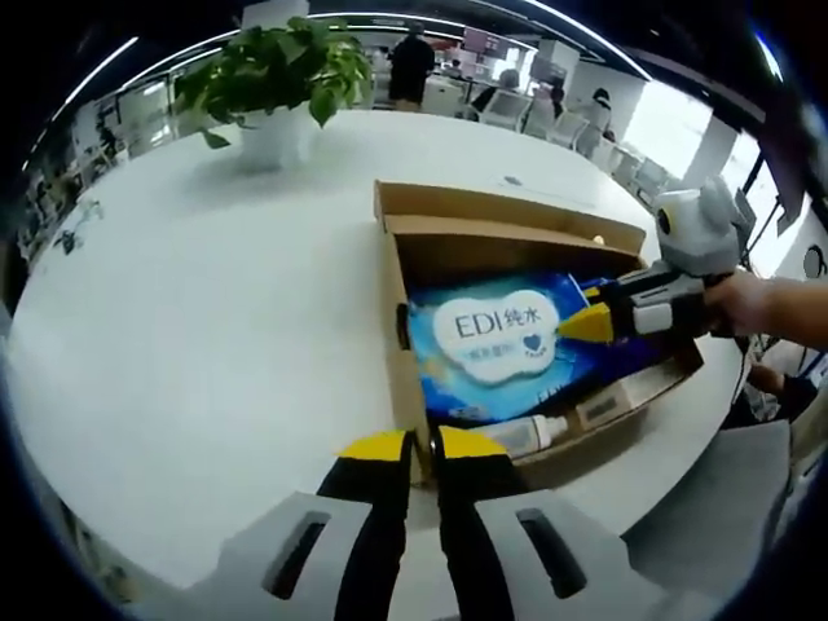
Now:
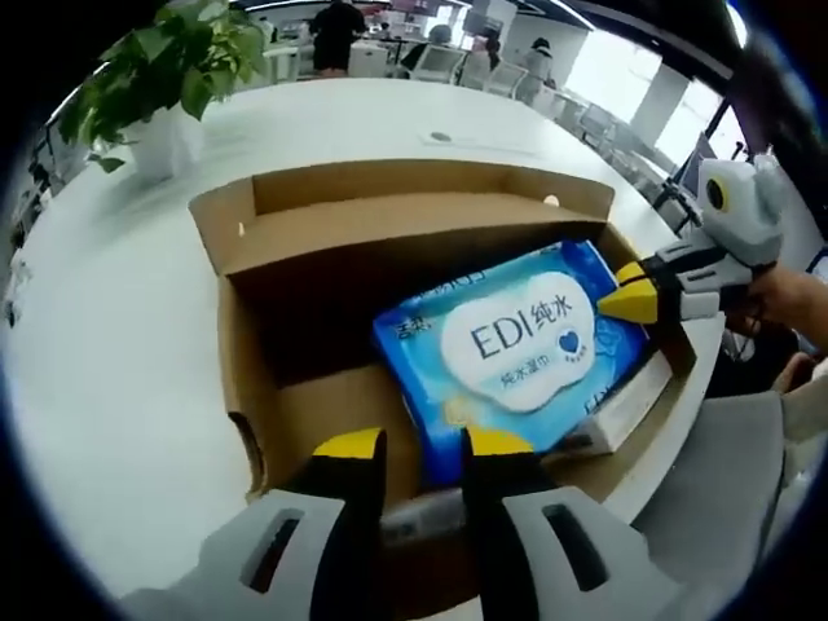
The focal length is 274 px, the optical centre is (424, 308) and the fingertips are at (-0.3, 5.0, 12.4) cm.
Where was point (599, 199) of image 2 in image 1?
[634, 239]
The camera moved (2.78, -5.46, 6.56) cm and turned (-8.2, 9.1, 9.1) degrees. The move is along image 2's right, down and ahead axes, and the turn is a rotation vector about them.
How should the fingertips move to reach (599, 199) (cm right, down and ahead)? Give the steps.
In image 1: (634, 239)
Lens distortion: too large to triangulate
Depth by eye: about 21.4 cm
Right of the camera: about 17.3 cm
Down from the camera: about -10.7 cm
Offset = (right, down, depth) - fingertips = (17.3, -10.7, 21.4) - (-0.3, 5.0, 12.4) = (17.6, -15.7, 9.0) cm
Between the fingers? no
